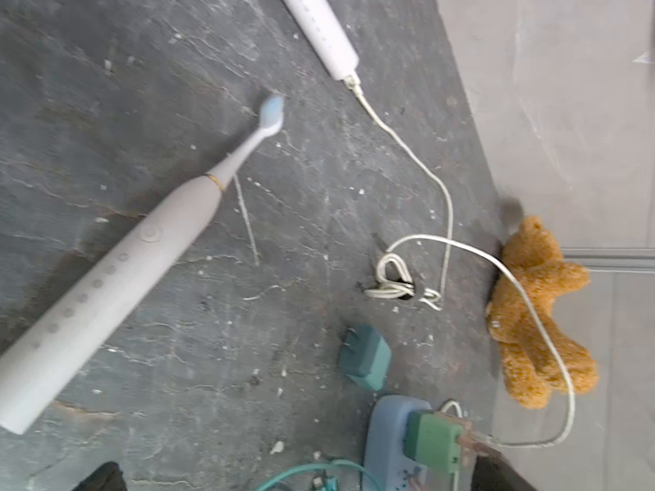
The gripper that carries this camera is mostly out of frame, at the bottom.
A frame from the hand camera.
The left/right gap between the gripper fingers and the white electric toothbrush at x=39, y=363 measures 101 millimeters to the left.
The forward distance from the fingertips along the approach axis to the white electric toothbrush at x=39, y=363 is 52 millimeters.
